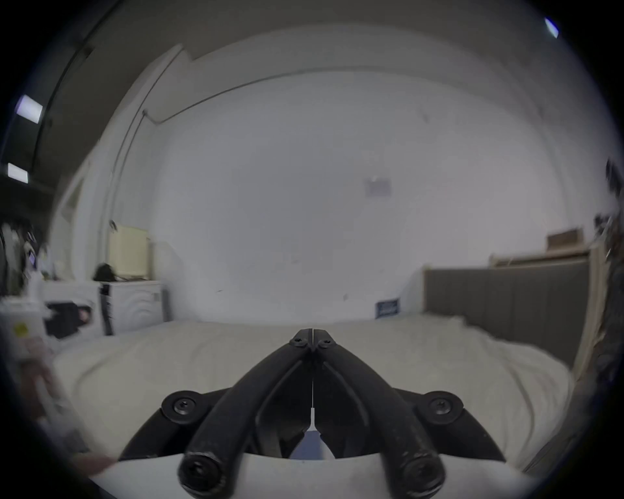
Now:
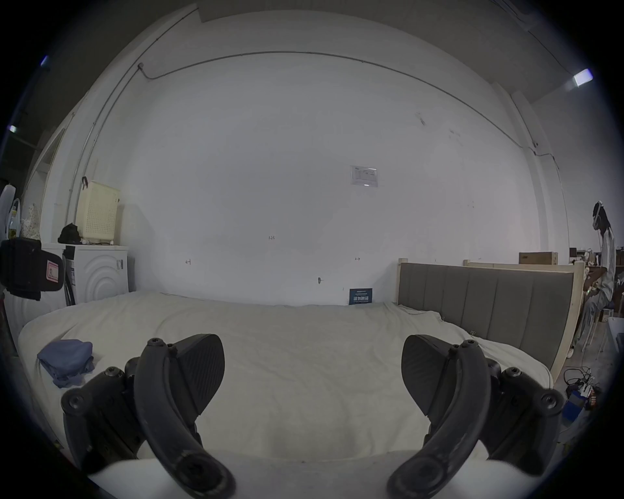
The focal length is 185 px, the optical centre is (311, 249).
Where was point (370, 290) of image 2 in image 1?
[396, 301]
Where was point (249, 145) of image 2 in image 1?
[261, 176]
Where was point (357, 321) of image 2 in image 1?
[382, 334]
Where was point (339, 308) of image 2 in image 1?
[365, 323]
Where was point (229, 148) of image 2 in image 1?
[243, 181]
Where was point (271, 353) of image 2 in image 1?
hidden
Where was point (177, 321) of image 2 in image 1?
[212, 346]
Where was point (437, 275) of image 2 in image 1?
[458, 280]
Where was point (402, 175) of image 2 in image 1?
[414, 180]
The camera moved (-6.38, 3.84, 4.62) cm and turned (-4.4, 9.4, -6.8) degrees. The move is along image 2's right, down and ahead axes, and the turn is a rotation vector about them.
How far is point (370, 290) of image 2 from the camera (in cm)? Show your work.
Same point in image 1: (396, 301)
Lens distortion: too large to triangulate
Estimated depth ≈ 129.2 cm
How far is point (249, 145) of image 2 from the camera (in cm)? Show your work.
Same point in image 1: (261, 176)
Lens distortion: too large to triangulate
Estimated depth ≈ 120.6 cm
